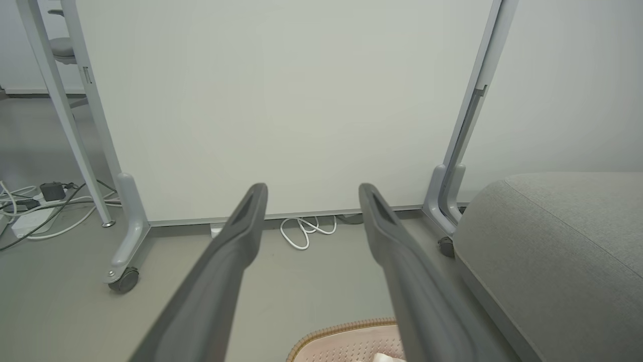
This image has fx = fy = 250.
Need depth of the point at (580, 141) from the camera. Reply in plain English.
I'd say 34.4 inches.
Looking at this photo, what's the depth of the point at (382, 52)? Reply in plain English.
24.2 inches, roughly.
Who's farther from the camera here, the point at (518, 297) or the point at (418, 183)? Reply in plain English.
It would be the point at (418, 183).
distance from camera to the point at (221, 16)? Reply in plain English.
Roughly 20.4 inches.
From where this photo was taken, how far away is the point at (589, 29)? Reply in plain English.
It's about 26.2 inches away.
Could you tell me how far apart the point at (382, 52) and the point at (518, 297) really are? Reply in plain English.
About 24.1 inches, straight-line.
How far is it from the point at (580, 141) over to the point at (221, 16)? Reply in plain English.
Straight line: 49.6 inches.
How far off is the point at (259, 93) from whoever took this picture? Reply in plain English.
The depth is 24.0 inches.
